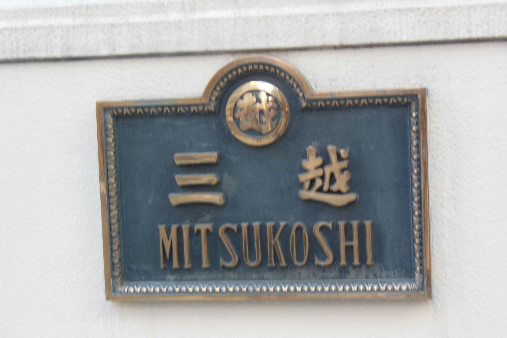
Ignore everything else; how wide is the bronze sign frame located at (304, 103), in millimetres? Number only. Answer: 597
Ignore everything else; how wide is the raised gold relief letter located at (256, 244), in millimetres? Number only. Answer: 32
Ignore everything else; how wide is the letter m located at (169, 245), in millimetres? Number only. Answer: 33
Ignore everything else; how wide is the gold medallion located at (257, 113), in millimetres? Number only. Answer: 119
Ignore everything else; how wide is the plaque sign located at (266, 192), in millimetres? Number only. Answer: 602
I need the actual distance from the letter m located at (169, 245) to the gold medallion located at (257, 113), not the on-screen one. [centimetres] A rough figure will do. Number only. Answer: 30
